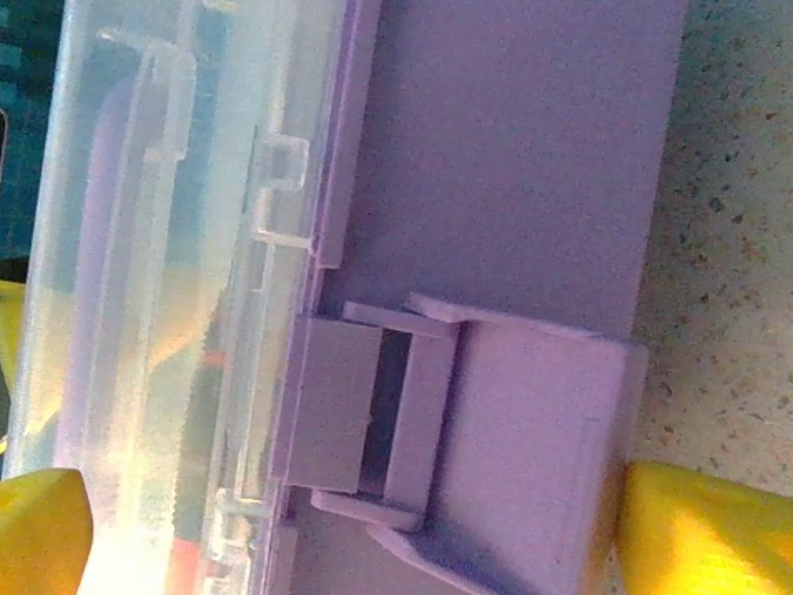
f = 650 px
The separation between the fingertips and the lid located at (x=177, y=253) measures 2.0 inches.
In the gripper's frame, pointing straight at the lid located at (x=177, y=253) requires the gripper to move up.
